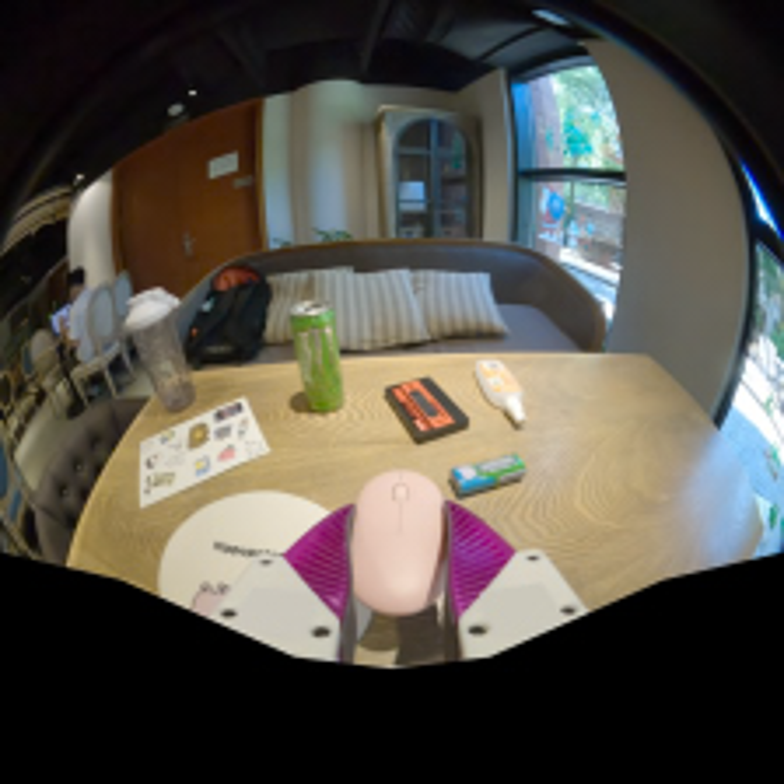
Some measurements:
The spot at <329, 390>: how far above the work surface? It's 3.7 cm up.
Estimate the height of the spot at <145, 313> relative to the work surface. Its height is 18.6 cm.
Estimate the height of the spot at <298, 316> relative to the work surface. It's 14.4 cm up.
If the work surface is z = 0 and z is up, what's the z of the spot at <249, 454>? It's 0.0 cm up.
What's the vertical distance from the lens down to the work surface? It's 27.3 cm up.
